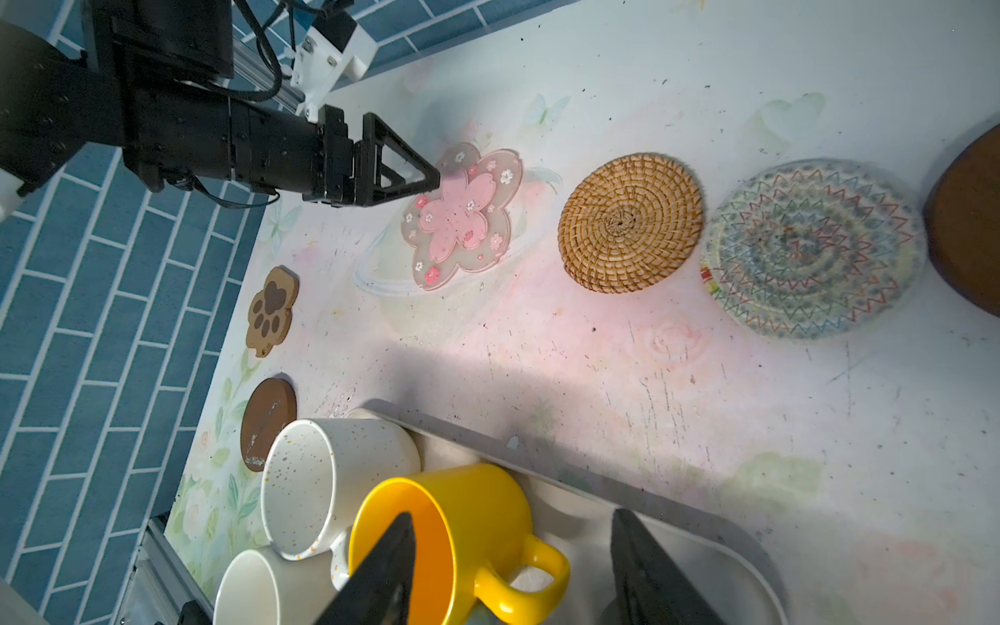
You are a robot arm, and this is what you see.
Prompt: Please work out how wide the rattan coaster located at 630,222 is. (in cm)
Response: 11 cm

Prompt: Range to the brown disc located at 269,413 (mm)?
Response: 454 mm

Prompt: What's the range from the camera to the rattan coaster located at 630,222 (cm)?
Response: 27 cm

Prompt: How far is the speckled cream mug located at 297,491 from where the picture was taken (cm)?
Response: 29 cm

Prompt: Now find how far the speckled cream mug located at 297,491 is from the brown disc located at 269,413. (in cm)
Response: 21 cm

